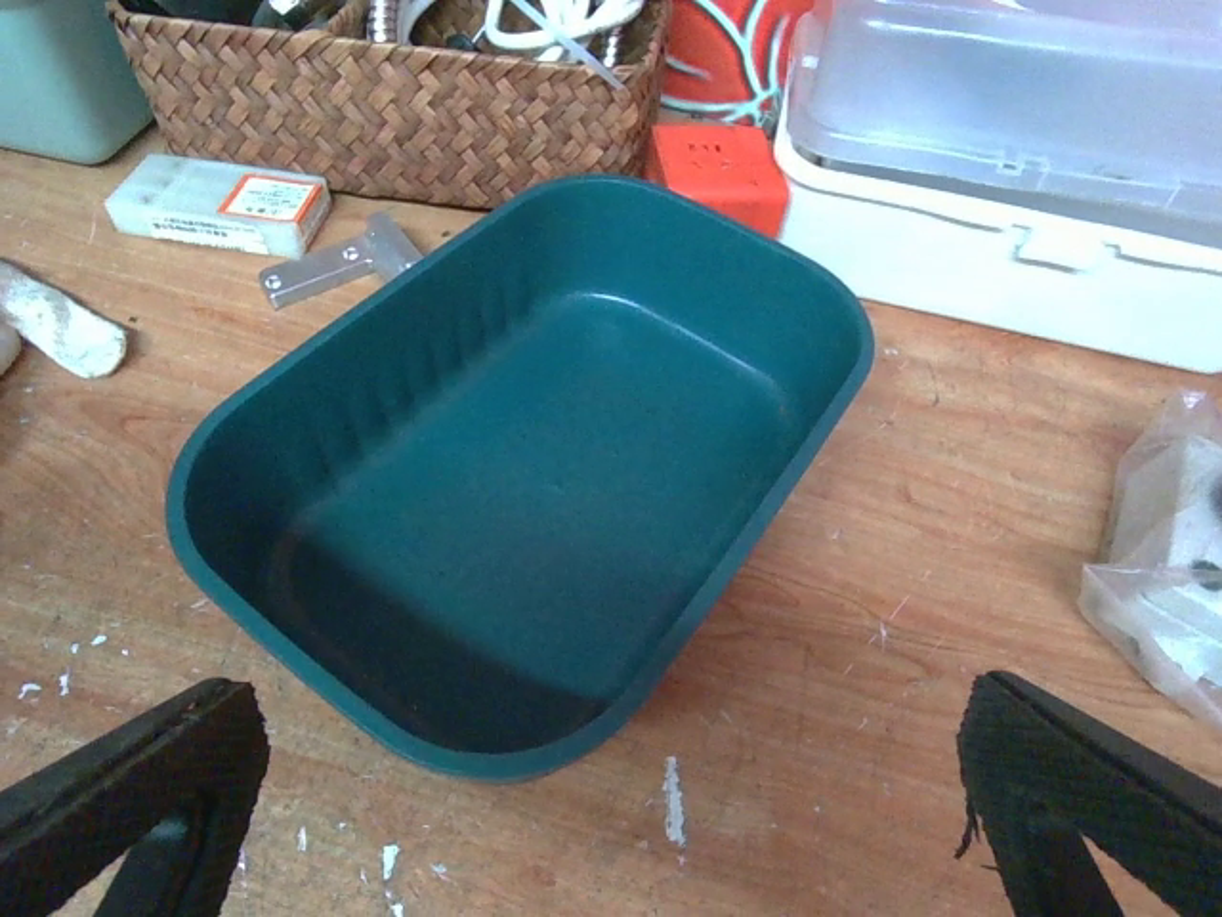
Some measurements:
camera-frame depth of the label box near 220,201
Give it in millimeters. 372
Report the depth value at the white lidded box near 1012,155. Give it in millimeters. 315
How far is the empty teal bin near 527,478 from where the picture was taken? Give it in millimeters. 307
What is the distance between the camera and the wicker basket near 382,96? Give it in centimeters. 35.5
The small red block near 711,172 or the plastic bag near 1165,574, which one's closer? plastic bag
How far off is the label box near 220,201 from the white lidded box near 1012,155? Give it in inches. 14.7
